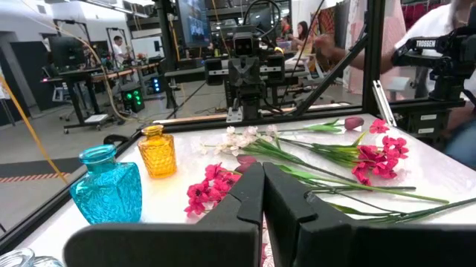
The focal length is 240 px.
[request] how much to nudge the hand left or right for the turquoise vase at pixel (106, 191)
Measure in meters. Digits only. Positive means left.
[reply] 0.187
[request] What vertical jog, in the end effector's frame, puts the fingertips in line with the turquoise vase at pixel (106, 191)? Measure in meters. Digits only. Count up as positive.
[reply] -0.122
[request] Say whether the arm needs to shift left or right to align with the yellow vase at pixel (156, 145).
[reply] left
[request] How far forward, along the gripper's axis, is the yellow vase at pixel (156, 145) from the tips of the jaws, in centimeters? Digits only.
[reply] 36.1
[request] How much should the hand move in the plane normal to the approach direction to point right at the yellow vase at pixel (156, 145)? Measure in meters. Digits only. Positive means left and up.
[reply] (0.183, -0.133)
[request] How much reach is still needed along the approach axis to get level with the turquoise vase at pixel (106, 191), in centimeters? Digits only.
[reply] 17.5
